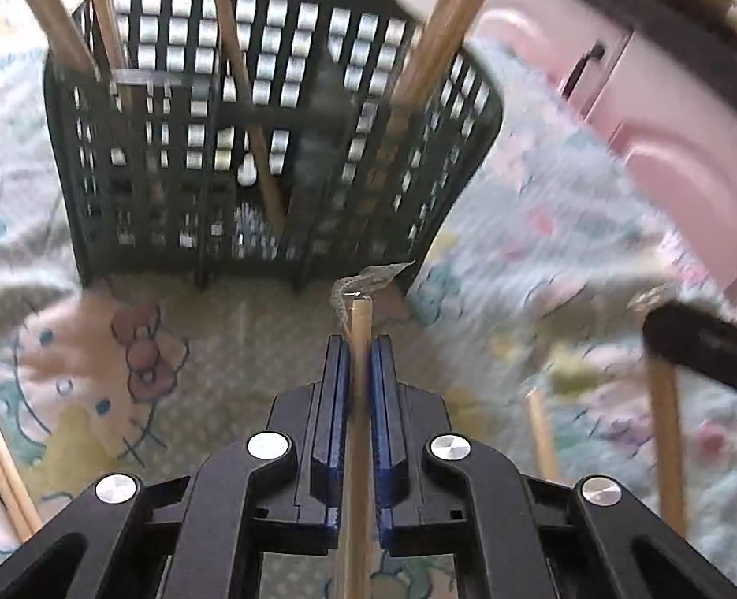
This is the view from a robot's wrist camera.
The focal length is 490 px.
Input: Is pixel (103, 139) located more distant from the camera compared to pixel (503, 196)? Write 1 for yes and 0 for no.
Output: 0
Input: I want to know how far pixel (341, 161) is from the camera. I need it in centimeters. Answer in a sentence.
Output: Its depth is about 18.9 cm.
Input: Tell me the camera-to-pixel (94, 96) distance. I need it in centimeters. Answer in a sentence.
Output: Its depth is about 13.7 cm.
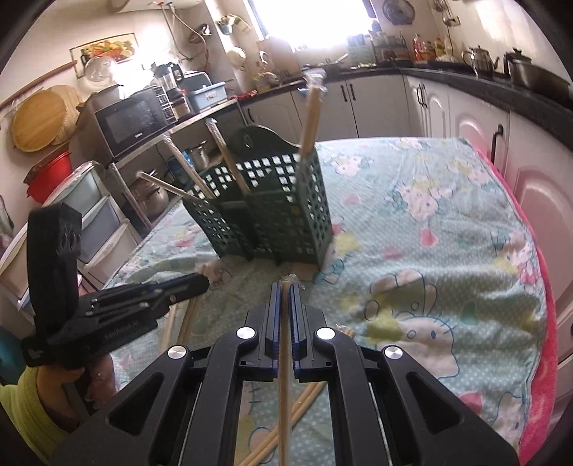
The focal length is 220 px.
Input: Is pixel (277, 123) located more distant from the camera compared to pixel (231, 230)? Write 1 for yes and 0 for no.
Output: 1
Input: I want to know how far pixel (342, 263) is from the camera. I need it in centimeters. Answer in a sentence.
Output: Its depth is about 25.0 cm.
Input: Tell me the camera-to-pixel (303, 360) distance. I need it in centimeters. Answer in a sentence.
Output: Its depth is about 6.7 cm.
